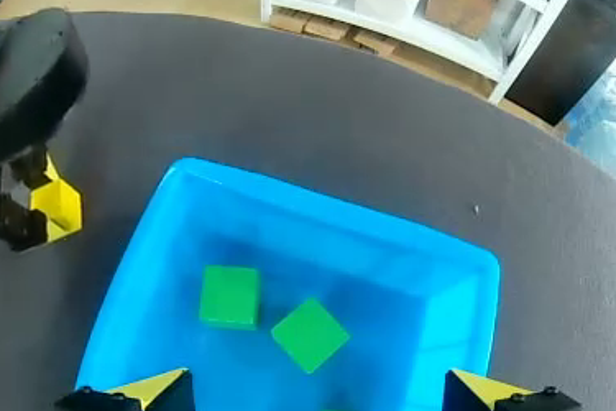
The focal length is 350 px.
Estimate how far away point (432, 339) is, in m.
0.186
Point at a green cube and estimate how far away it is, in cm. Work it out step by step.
Location: (311, 334)
Edges: (291, 313), (329, 356)
Apparent span = √((329 - 291)² + (356 - 313)²) = 57 px
Real span ≈ 2.8 cm
Distance from the camera = focal length · real span / apparent span = 350 · 2.8 / 57 = 17.2 cm
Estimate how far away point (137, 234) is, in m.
0.140
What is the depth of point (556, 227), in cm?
25.5
